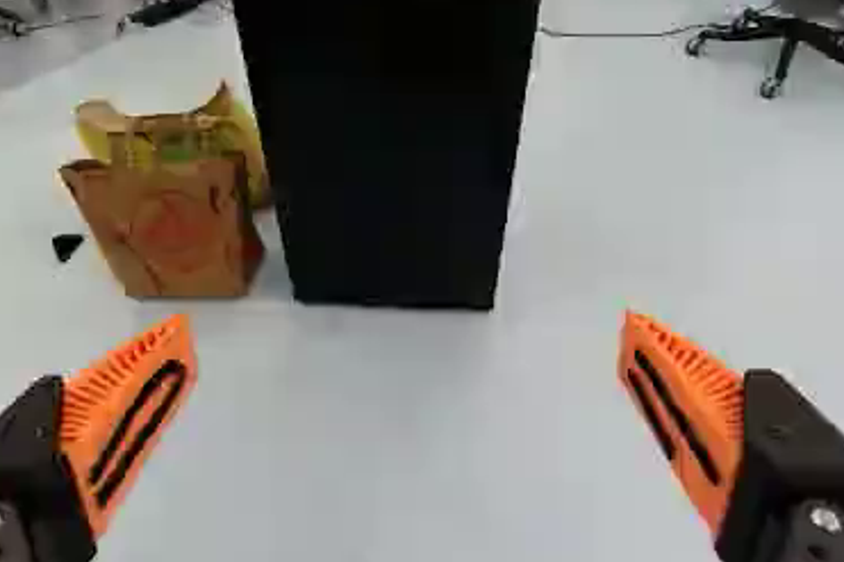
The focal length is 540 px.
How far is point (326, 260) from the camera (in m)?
1.14
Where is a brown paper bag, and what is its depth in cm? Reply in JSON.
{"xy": [176, 233], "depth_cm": 117.2}
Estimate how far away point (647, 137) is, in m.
1.71
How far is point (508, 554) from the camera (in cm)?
84.3
